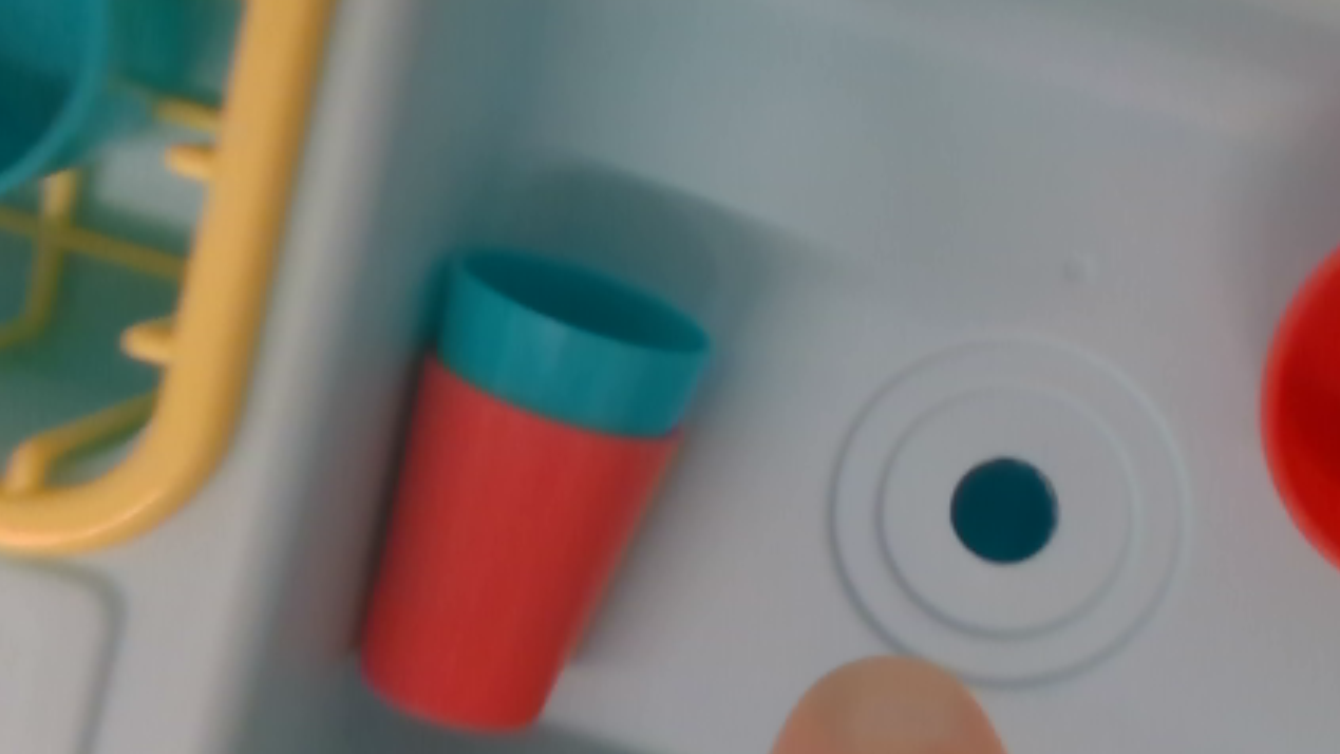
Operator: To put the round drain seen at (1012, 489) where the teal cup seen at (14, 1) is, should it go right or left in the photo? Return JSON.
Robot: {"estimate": "left"}
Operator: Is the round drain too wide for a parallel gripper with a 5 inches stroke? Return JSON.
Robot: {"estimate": false}
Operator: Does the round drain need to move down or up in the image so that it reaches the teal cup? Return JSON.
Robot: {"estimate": "up"}
